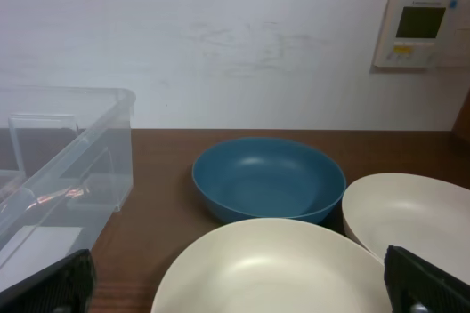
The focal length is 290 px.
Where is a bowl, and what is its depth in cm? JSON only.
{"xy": [264, 177], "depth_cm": 45.0}
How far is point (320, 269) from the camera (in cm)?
28.7
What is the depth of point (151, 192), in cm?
41.7
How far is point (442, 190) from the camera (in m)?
0.374
